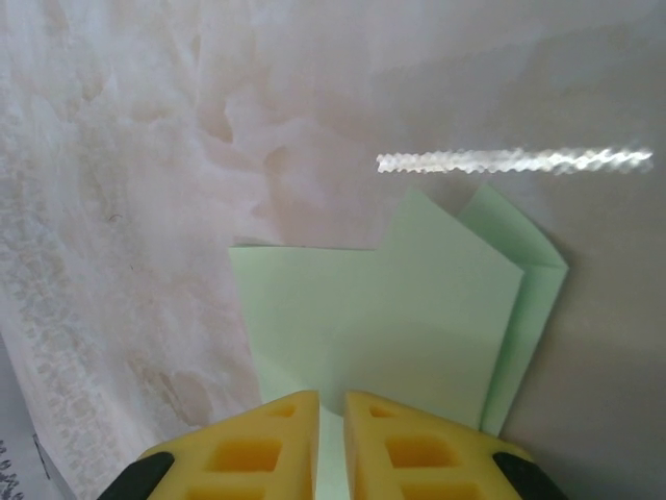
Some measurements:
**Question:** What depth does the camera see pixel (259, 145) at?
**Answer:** About 9.0cm.

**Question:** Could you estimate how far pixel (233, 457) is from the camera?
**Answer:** About 7.0cm.

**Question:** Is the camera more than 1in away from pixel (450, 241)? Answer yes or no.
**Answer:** Yes.

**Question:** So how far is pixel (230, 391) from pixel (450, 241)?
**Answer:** About 9.7cm.

